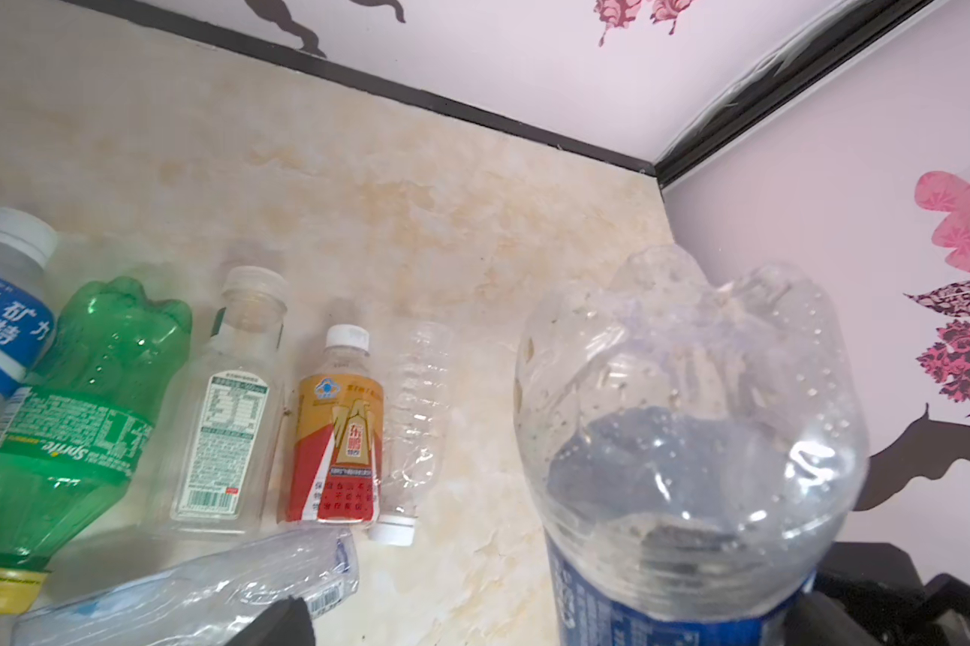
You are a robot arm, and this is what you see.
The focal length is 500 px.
**Question:** What direction, left or right, puts the gripper in line with the green bottle?
**Answer:** Left.

**Question:** Forward gap along the tool axis between gripper tips and the green bottle?
**Answer:** ~5.3 in.

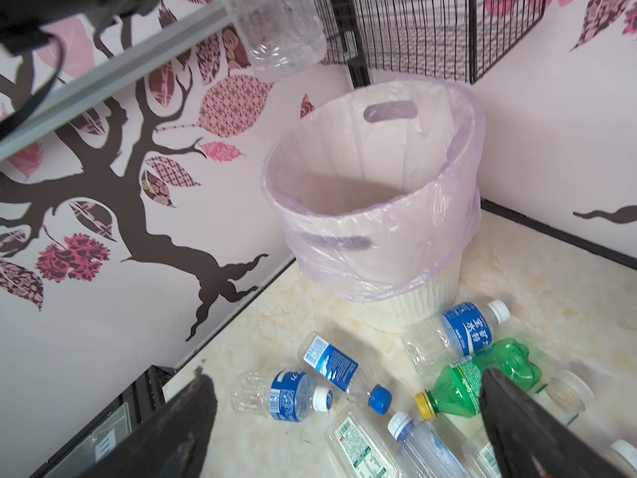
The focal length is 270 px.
**Question:** What direction, left or right, puts the gripper in line with the green bottle at pixel (453, 396)?
**Answer:** Right.

**Question:** Forward gap along the tool axis between gripper tips and the blue-labelled bottle at pixel (353, 377)?
**Answer:** ~7.9 in.

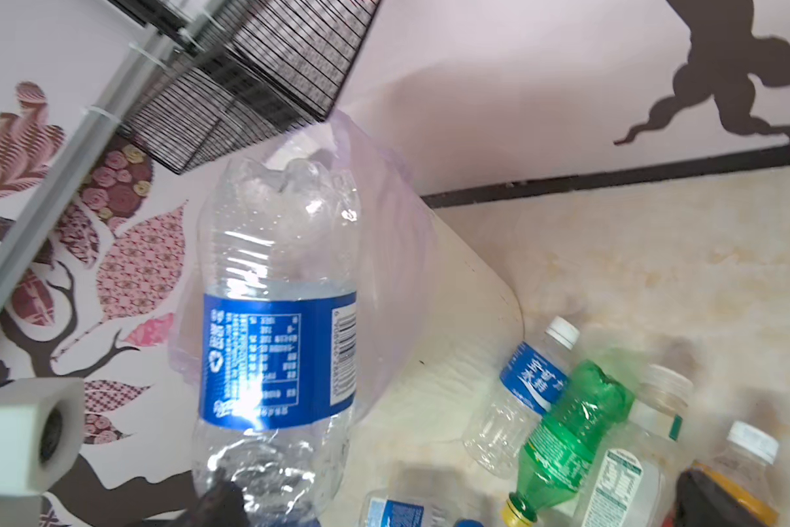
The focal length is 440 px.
**Question:** What direction, left or right, puts the gripper in line with the white-capped bottle at pixel (526, 393)?
**Answer:** Right.

**Question:** Forward gap along the tool axis between gripper tips and the Pocari Sweat bottle at pixel (278, 232)?
**Answer:** ~3.0 in.

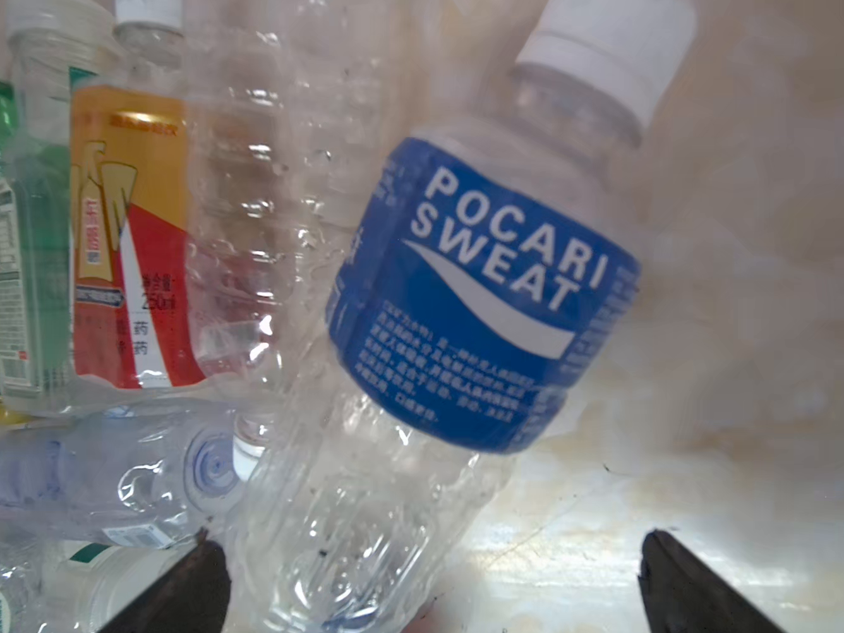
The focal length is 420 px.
**Question:** What direction, left or right, puts the gripper in line with the Pocari Sweat bottle at pixel (486, 288)?
**Answer:** Right.

**Question:** Forward gap along the tool axis between gripper tips and the Pocari Sweat bottle at pixel (486, 288)?
**Answer:** ~0.3 in.

